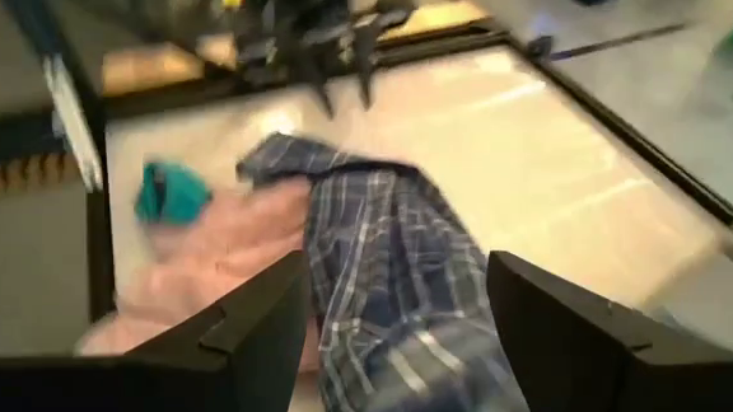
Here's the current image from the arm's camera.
Check whether the distance from the camera to pixel 612,323 is below 9.3 centimetres. Reply YES or NO.
YES
Along the viewing direction, how far away is pixel 210,211?
about 48.9 centimetres
i need the depth for pixel 125,149
about 59.4 centimetres
If you stretched a string from pixel 125,149 straight to pixel 28,157, how long would it be?
about 12.8 centimetres
Depth estimate for pixel 78,129, please.
about 52.3 centimetres
